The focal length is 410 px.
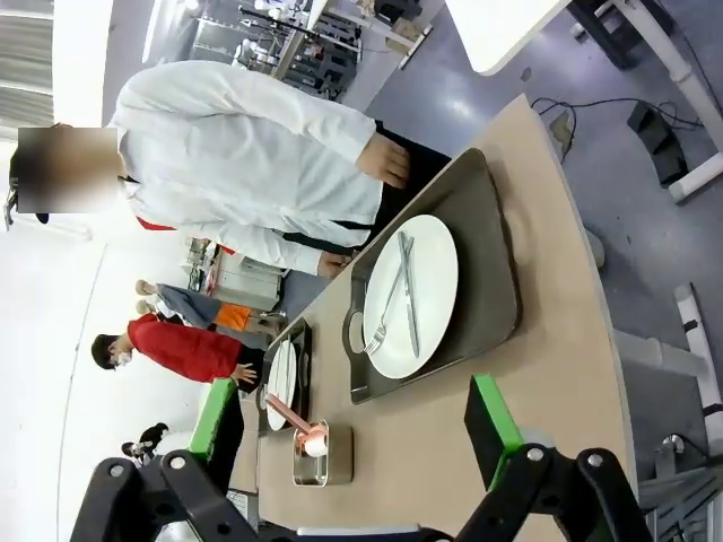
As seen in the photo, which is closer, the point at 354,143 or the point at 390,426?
the point at 390,426

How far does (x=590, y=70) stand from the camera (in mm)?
1336

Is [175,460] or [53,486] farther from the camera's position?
[53,486]

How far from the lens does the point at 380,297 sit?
73.2cm

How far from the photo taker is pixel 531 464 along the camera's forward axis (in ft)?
0.293

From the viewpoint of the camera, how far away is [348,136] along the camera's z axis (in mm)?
695

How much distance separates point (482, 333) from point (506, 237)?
0.402 ft

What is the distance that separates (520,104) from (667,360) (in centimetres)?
56.6

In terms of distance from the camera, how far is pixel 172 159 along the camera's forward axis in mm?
783

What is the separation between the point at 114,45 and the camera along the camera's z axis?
11.999ft

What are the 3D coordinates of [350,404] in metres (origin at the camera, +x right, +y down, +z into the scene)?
(-0.023, 0.239, 0.759)

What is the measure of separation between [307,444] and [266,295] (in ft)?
12.018

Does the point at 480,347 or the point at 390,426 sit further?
the point at 390,426

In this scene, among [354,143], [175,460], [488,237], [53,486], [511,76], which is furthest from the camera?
[53,486]

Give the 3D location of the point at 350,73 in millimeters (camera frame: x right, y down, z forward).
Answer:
(-138, -2322, 4250)

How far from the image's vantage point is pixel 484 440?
0.380 ft

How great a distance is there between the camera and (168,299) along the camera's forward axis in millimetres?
4042

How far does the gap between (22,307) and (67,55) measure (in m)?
3.269

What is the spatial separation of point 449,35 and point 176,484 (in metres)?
2.845

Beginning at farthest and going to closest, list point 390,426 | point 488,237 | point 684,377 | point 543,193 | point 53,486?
point 53,486 > point 684,377 > point 390,426 > point 488,237 > point 543,193

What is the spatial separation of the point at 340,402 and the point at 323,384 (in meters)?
0.107

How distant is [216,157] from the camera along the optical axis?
2.614 ft

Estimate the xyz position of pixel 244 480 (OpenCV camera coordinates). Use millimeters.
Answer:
(-673, 1144, 2077)
